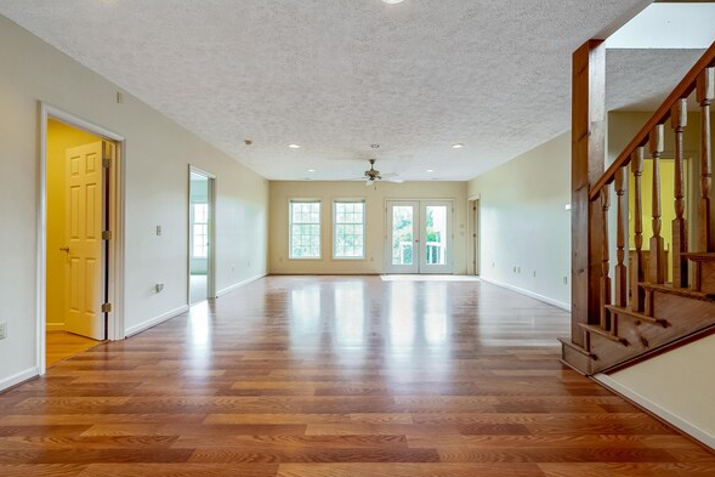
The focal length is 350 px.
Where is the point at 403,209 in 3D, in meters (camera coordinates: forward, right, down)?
(9.31, 1.25, -0.79)

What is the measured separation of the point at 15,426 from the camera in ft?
6.12

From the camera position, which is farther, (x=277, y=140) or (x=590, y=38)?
(x=277, y=140)

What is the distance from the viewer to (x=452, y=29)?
244 cm

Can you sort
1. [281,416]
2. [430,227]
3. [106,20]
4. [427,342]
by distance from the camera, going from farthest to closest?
1. [430,227]
2. [427,342]
3. [106,20]
4. [281,416]

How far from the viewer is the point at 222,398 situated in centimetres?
218

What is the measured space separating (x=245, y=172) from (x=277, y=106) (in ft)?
12.1

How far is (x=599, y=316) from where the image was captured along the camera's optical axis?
2485mm

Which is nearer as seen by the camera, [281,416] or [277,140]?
[281,416]

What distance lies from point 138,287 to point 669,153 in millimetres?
6169

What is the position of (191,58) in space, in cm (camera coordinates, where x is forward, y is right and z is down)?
(284, -136, -148)

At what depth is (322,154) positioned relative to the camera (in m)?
6.13

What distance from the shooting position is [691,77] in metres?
1.75

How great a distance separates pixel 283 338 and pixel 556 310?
3715 millimetres

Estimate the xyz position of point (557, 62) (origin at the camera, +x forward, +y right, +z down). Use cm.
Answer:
(289, 170, -149)

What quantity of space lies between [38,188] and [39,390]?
1407 millimetres

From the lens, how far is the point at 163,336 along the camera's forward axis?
3.53m

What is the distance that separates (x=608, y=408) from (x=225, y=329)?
3.42m

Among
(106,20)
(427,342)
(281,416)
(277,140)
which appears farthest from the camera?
(277,140)

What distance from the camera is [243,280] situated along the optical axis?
725 centimetres

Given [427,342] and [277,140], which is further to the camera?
[277,140]

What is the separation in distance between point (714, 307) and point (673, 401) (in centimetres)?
59

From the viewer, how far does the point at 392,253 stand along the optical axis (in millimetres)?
9359
